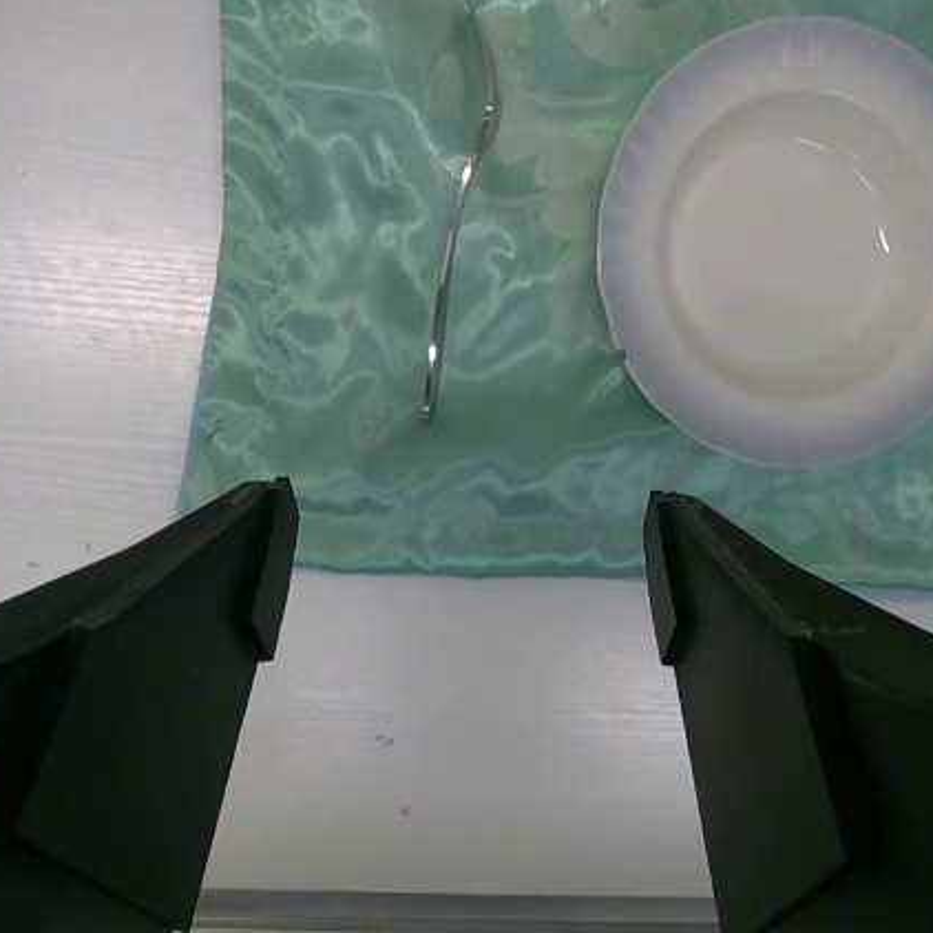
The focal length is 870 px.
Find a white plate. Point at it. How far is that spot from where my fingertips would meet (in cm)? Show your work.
Where the fingertips would meet: at (464, 507), depth: about 14.9 cm
White plate: at (805, 213), depth: about 43.1 cm
Forward = object depth - fingertip depth = 43.1 - 14.9 = 28.2 cm
Right of the fingertips: about 15.8 cm
Down from the fingertips: about -11.5 cm
Straight-line distance = sqrt(forward^2 + right^2 + down^2) = sqrt(28.2^2 + 15.8^2 + (-11.5)^2) = 34.3 cm
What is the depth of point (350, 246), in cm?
40.3
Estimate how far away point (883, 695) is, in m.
0.064
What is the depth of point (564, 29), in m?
0.409
